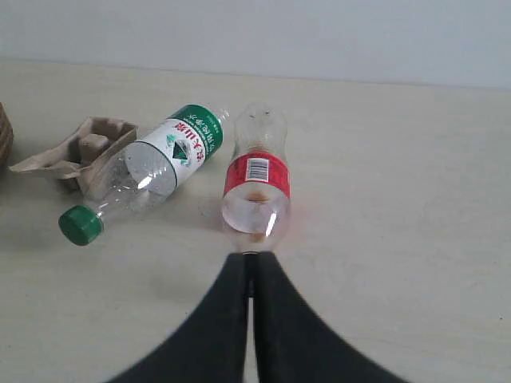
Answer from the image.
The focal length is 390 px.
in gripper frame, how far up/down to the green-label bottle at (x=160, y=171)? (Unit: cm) down 5.3
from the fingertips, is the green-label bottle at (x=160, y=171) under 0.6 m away yes
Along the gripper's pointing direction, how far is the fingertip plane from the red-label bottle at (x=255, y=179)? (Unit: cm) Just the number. 20.8
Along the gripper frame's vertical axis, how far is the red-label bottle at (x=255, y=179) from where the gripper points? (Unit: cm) down 4.7
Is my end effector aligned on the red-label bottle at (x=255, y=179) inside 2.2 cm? no
